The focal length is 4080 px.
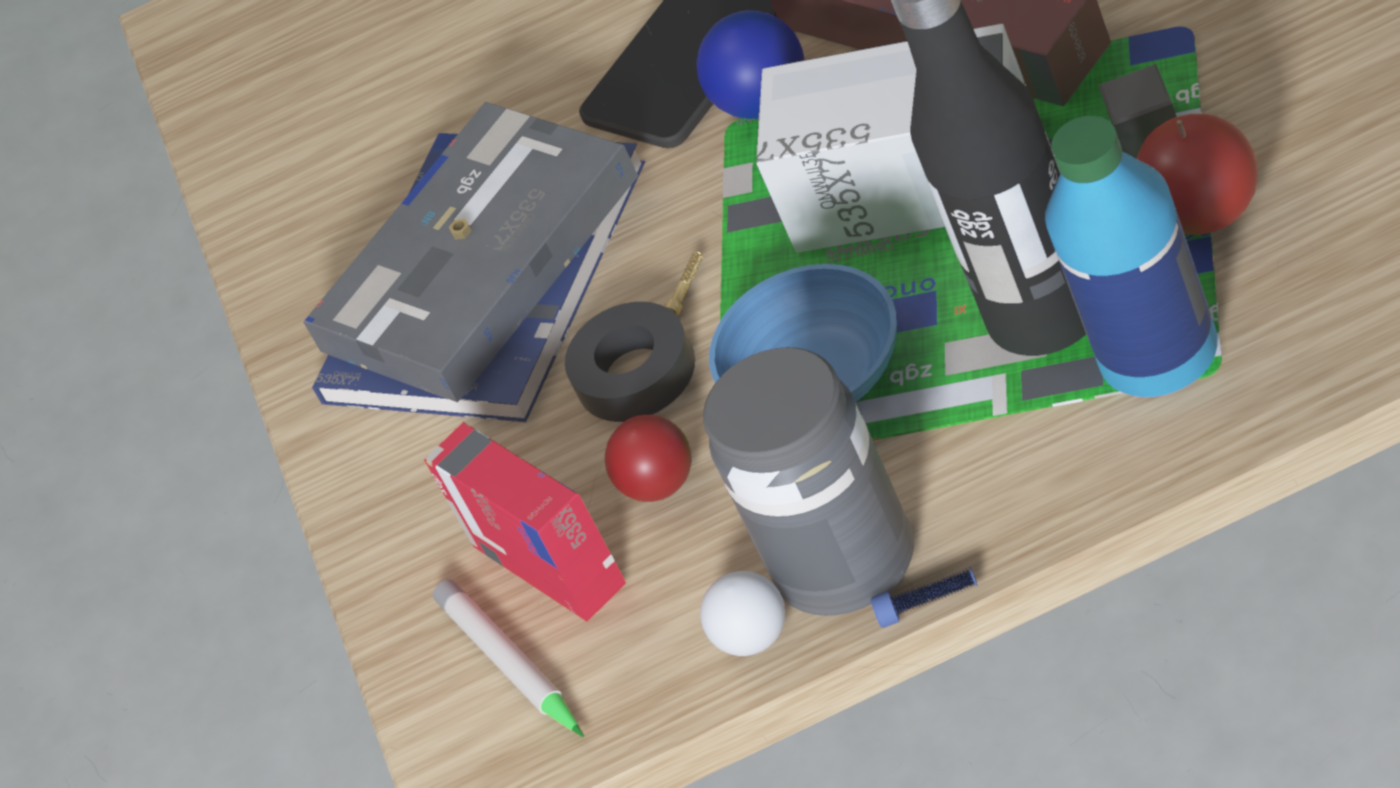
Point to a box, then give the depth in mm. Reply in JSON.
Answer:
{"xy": [481, 280], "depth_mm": 2086}

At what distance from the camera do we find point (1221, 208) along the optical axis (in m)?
1.97

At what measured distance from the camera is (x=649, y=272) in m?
2.11

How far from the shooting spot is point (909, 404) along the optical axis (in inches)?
78.48

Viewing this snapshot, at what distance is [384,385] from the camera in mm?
2096

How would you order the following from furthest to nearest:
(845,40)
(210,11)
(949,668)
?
(949,668) > (210,11) > (845,40)

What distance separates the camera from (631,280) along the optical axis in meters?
2.11

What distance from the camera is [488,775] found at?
6.326 ft

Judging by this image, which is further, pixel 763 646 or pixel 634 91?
pixel 634 91

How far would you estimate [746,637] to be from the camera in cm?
190.0

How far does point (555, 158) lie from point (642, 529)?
234 mm

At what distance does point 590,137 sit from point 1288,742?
3.104 feet

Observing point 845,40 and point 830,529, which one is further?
point 845,40

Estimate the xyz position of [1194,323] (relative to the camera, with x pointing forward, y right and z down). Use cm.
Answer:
(192.6, 23.3, -3.3)

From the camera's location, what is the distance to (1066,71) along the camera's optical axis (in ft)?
6.83

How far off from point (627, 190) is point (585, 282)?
0.209 ft

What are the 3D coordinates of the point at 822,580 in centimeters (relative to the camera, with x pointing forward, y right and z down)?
(189.7, 5.7, 8.7)

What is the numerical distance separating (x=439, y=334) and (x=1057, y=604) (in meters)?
0.36
